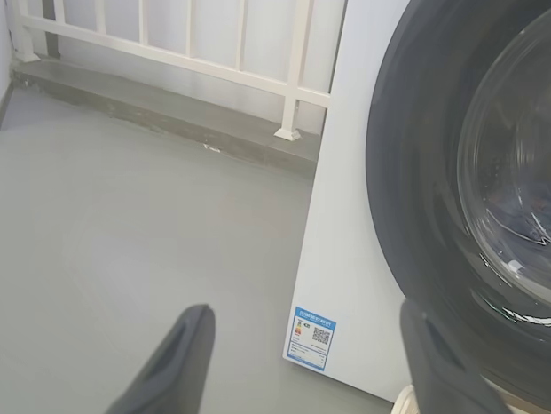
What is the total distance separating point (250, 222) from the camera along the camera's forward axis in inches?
44.55

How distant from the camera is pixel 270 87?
1431mm

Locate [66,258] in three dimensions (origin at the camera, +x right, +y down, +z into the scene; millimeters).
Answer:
(-420, 108, 911)

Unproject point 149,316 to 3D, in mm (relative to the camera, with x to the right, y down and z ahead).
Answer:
(-224, 199, 781)

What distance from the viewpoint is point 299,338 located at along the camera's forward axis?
2.163 ft

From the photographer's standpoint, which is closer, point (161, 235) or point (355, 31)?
point (355, 31)

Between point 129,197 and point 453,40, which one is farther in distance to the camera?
point 129,197

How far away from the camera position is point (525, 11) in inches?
15.33

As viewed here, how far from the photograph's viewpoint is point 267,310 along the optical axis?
826 millimetres

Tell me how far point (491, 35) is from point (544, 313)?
30.2 cm

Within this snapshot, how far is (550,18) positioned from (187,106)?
134.2cm

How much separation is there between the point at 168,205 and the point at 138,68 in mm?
777

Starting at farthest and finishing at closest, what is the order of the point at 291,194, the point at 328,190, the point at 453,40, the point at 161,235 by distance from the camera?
the point at 291,194 > the point at 161,235 > the point at 328,190 > the point at 453,40

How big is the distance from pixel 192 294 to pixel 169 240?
0.203m

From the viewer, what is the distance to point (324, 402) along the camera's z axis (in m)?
0.641

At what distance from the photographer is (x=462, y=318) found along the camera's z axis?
488mm

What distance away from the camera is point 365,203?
0.531 metres

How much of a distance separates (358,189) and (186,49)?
116.7cm

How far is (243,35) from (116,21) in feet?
1.572

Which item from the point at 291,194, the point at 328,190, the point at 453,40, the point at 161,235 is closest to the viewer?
the point at 453,40

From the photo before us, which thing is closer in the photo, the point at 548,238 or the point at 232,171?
the point at 548,238

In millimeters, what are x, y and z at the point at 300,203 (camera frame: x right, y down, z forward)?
(76, -6, 1259)

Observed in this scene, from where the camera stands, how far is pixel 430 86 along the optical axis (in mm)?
432
